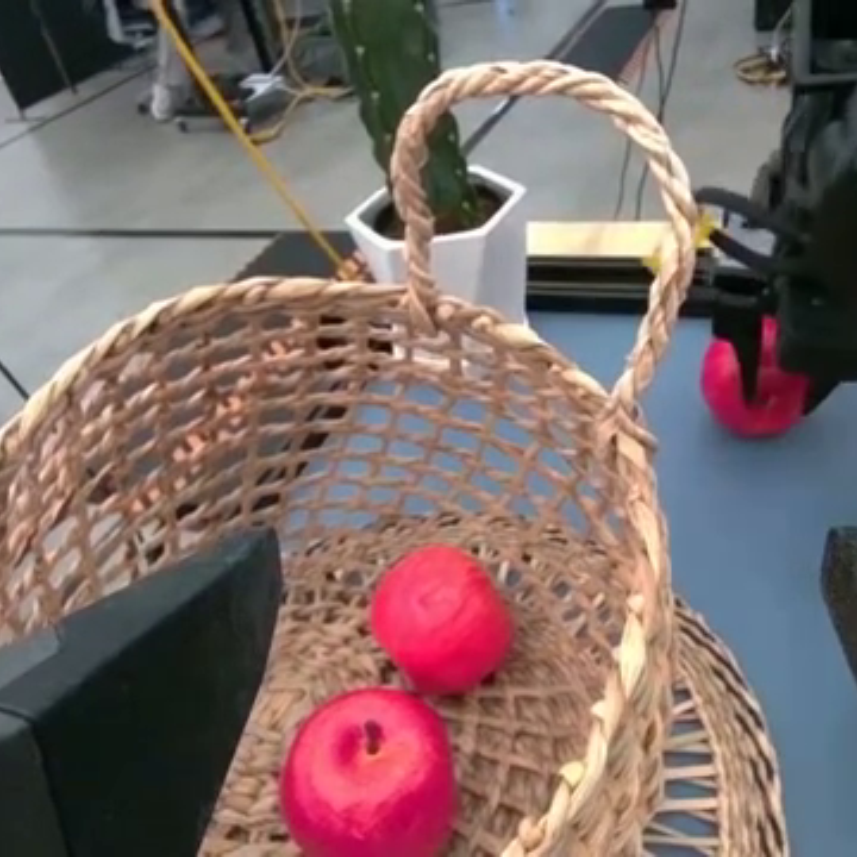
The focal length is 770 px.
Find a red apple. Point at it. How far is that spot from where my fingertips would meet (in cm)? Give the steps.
Where the fingertips would meet: at (558, 570), depth ~ 11.0 cm
Red apple: at (367, 774), depth ~ 32.0 cm
Forward = object depth - fingertip depth = 32.0 - 11.0 = 21.0 cm
Right of the fingertips ~ -6.0 cm
Down from the fingertips ~ 12.2 cm
Straight-line distance = sqrt(forward**2 + right**2 + down**2) = sqrt(21.0**2 + (-6.0)**2 + 12.2**2) = 25.0 cm
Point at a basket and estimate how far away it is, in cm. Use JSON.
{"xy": [260, 408], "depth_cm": 41.0}
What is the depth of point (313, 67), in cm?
448.1
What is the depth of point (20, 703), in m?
0.061
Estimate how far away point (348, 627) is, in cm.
46.3
